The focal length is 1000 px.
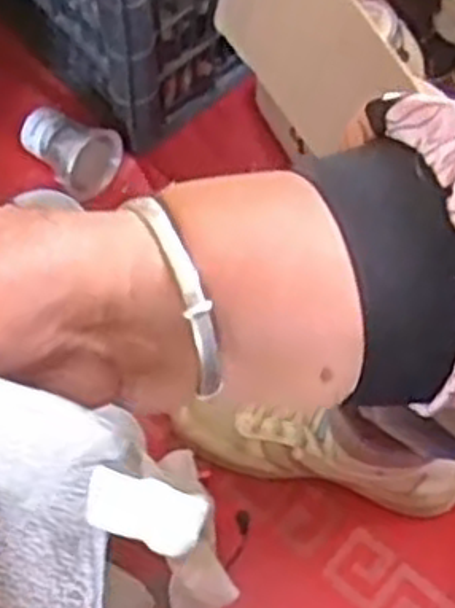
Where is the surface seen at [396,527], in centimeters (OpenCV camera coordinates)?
(13.8, 18.2, 80.8)

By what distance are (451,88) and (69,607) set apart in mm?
767

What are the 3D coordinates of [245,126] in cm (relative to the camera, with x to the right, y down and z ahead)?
(1.7, -17.1, 99.4)

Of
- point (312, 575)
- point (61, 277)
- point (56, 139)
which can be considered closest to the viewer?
point (61, 277)

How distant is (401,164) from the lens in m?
0.312

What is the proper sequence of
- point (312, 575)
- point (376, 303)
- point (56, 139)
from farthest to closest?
point (56, 139)
point (312, 575)
point (376, 303)

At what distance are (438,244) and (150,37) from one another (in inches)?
23.06

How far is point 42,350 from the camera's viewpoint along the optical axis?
27.2cm

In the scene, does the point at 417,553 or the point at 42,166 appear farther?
the point at 42,166

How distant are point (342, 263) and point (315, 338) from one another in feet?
0.075

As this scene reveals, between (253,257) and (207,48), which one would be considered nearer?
(253,257)

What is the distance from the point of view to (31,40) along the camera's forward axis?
1.040 metres

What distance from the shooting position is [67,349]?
0.277 m

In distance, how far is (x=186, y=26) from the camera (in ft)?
2.963

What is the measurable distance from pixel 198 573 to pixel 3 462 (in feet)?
1.768

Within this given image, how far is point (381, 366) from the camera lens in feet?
1.023

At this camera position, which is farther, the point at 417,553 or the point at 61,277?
the point at 417,553

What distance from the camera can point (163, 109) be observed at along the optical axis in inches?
39.13

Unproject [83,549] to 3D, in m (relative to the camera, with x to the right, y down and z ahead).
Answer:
(-0.040, 0.067, 0.270)

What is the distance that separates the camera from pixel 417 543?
0.805m

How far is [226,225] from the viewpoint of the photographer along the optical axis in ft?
0.943

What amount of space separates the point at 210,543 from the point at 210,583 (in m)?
0.030

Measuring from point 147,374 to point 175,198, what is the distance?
5.2cm
